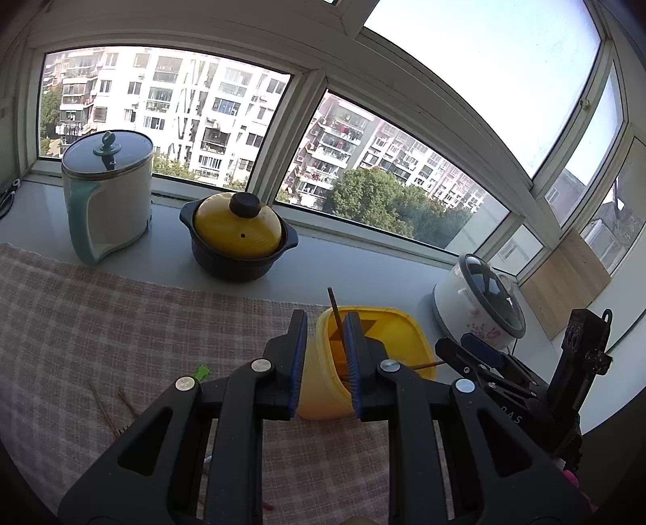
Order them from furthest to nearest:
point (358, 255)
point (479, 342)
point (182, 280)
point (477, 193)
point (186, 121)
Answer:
point (477, 193) > point (358, 255) > point (186, 121) > point (182, 280) > point (479, 342)

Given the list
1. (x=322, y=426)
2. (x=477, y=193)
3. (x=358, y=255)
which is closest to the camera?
(x=322, y=426)

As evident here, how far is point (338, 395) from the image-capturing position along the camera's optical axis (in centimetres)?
19.0

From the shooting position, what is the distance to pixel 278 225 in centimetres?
40.7

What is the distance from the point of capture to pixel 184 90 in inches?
13.23

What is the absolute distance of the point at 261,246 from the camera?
35.9 cm

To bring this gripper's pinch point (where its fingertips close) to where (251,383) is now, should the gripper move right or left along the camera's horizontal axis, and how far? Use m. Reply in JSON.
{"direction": "left", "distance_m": 0.022}

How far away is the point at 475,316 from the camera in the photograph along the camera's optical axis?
451 millimetres

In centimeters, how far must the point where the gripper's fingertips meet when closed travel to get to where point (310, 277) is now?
35.4

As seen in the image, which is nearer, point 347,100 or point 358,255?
point 347,100

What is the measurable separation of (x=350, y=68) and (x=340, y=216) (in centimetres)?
38.2

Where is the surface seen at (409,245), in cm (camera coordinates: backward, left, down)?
(-75.0, -26.7, -2.9)

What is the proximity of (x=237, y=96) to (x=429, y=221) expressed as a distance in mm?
637

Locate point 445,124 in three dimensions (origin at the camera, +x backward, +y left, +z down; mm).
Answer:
(-426, -254, -273)

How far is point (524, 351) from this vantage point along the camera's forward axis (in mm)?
701

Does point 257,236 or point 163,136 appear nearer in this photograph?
point 257,236

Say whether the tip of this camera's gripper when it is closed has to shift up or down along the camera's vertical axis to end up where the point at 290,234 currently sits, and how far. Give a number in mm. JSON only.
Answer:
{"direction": "up", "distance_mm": 70}

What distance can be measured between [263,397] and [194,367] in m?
0.265

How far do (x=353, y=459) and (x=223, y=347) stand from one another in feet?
0.785

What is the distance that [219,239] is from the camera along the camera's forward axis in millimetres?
328

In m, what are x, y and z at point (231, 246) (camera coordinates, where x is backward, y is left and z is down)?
(-0.331, 0.130, -0.012)

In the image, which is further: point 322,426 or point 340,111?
point 340,111

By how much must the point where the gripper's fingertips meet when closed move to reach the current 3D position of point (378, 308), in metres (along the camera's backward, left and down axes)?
(-0.157, -0.065, 0.030)

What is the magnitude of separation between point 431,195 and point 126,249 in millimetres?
738

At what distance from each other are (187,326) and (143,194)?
21.5cm

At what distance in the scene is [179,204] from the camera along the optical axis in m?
0.452

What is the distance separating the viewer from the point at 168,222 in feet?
1.337
